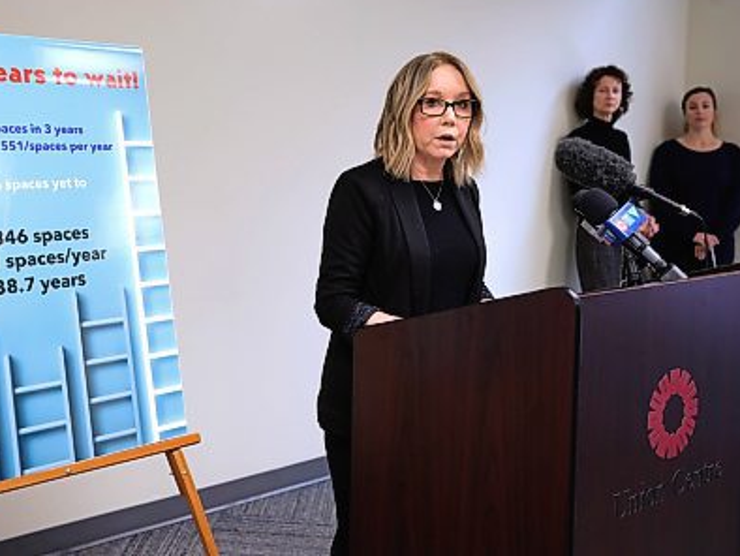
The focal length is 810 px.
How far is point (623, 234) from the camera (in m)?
1.418
